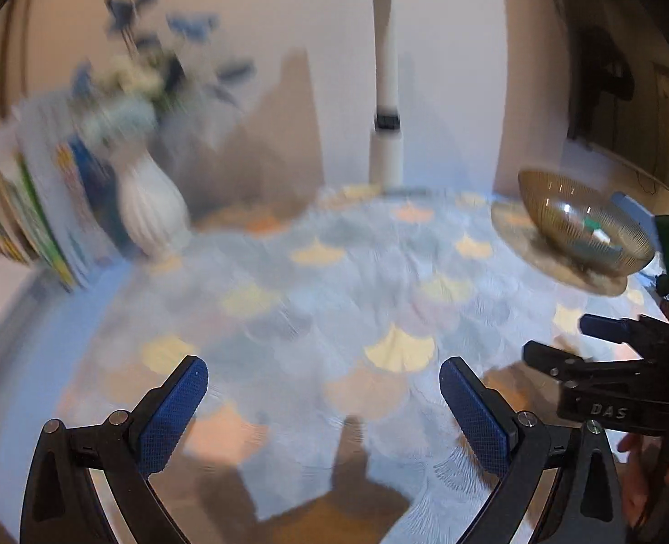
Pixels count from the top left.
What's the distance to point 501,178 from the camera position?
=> About 449 mm.
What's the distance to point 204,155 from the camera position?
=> About 397 mm.
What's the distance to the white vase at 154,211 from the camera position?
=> About 296 mm.
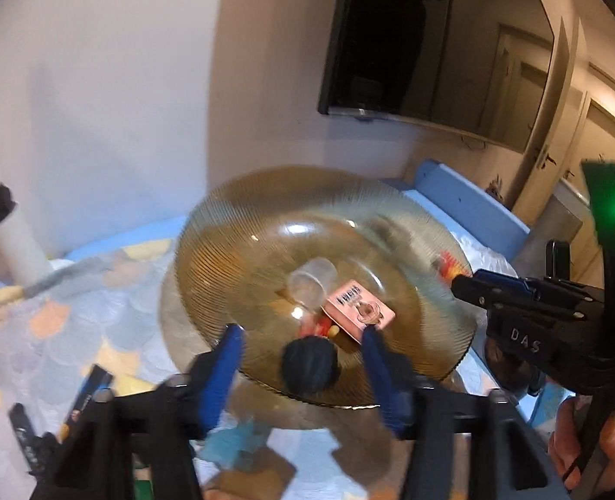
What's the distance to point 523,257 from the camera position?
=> About 318 mm.
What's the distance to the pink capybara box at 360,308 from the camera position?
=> About 236 mm.
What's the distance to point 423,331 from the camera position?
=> About 221 mm.
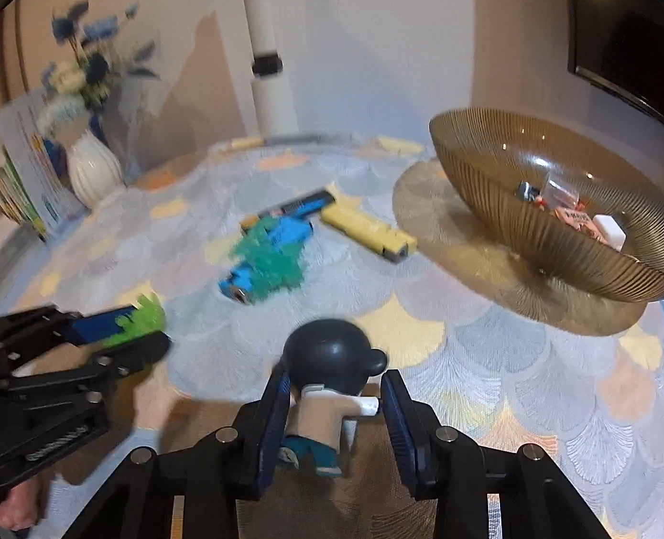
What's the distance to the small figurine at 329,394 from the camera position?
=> About 107 mm.
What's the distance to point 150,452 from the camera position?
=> About 58 mm.
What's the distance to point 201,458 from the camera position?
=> About 59 mm.
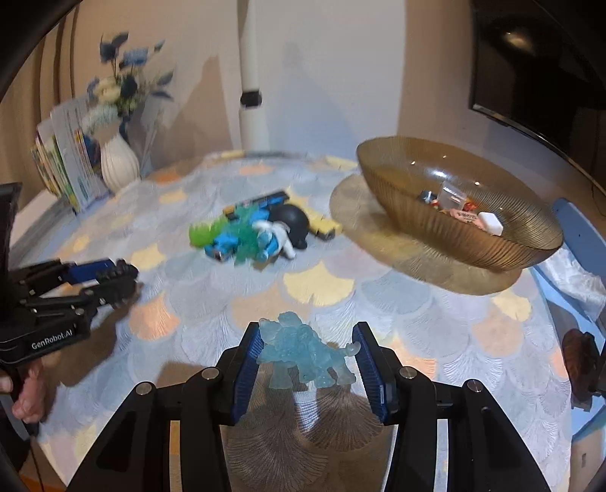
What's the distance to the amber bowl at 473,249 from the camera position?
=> About 143 mm.
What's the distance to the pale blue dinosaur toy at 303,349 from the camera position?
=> About 110 mm.
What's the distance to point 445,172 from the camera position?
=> About 290 mm.
